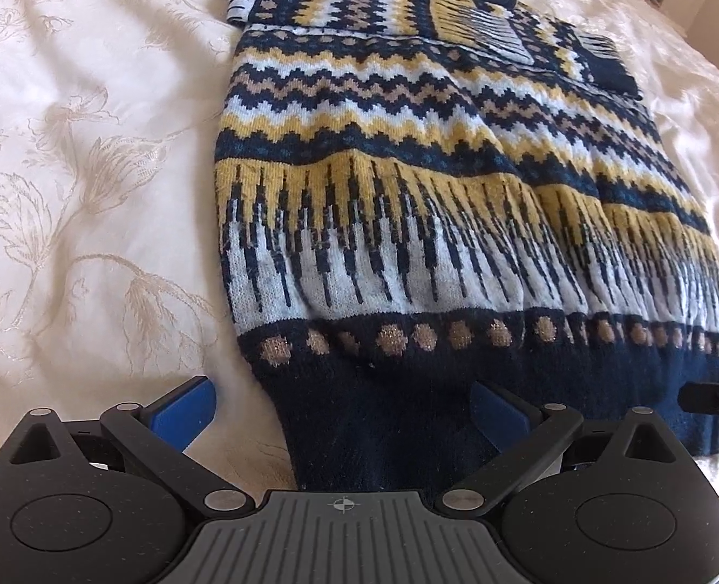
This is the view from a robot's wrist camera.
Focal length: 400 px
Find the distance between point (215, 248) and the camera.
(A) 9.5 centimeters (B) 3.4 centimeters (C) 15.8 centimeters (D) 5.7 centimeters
(C)
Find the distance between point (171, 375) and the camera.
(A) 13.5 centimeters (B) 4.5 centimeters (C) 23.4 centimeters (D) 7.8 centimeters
(A)
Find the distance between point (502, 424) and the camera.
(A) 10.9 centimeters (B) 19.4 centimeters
(A)
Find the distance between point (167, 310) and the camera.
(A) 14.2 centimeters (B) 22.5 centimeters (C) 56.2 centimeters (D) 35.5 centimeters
(A)
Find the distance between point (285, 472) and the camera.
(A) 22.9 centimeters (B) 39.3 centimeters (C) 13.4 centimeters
(C)
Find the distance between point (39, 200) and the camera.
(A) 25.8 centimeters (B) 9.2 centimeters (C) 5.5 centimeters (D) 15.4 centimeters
(D)
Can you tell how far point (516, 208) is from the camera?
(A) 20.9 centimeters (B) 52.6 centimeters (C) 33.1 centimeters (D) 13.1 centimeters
(A)
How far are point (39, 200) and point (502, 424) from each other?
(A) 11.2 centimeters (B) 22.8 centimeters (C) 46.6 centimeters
(B)
